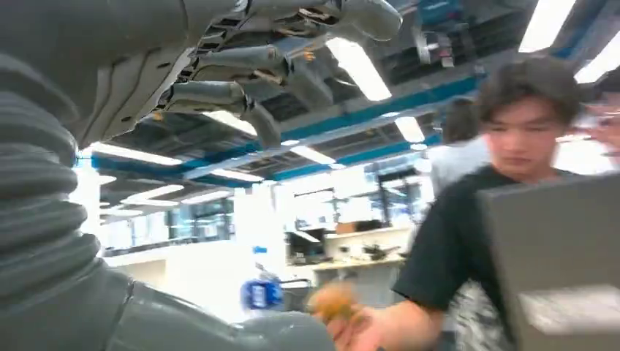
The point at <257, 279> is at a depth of 55 centimeters.
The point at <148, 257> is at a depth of 50 centimeters.
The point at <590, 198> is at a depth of 22 centimeters.
